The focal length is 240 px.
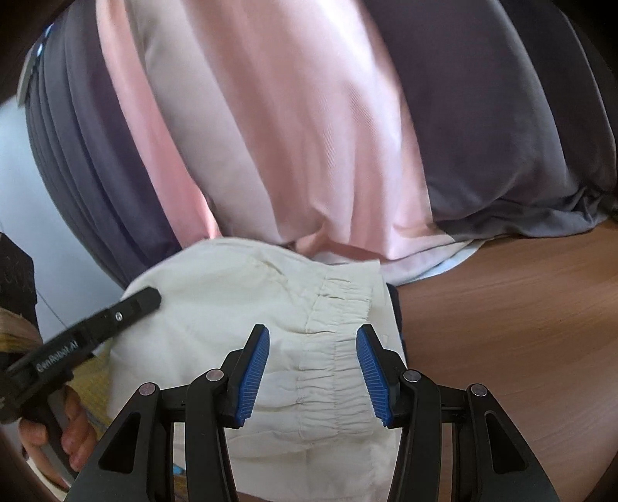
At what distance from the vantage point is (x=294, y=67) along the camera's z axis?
204 millimetres

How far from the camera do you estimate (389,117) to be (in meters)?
0.242

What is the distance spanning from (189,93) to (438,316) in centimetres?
46.0

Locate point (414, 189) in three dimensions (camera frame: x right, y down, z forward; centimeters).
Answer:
(14.5, -11.0, 31.1)

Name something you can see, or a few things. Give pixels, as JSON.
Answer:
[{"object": "gathered elastic waistband", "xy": [340, 347]}, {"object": "brown wooden table", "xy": [521, 309]}, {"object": "cream pants", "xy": [240, 309]}]

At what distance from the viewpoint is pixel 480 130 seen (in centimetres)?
23.1

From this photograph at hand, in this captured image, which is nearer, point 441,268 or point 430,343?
point 430,343

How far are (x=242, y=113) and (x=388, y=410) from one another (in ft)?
1.125

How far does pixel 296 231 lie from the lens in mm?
367

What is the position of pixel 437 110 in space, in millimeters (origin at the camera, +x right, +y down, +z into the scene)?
(171, -214, 245)

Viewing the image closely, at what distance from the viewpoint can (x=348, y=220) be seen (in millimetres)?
332

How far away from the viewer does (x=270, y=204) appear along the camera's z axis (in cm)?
34.7

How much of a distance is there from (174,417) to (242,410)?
27 mm

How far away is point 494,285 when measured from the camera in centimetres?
27.2

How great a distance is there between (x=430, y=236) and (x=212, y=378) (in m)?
0.357

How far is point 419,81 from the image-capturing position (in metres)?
0.229

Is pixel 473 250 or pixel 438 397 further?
pixel 473 250

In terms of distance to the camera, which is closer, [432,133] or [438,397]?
[438,397]
